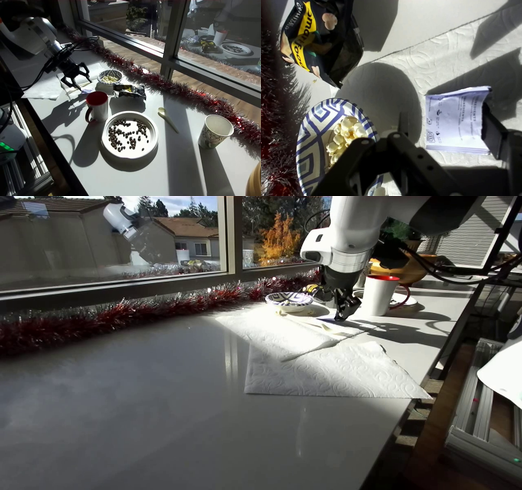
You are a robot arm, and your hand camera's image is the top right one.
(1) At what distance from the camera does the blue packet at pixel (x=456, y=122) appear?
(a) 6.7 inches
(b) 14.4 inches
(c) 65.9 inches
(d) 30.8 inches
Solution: a
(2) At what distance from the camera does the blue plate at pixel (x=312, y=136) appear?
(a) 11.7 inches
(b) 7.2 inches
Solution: a
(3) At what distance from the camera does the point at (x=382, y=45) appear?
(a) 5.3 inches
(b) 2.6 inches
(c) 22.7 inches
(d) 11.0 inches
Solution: d
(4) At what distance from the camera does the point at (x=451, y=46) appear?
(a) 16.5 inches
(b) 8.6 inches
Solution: b
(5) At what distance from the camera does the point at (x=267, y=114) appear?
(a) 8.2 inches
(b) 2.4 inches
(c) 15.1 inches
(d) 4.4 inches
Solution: c
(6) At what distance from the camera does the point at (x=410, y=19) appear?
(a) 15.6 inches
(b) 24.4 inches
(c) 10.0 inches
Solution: c
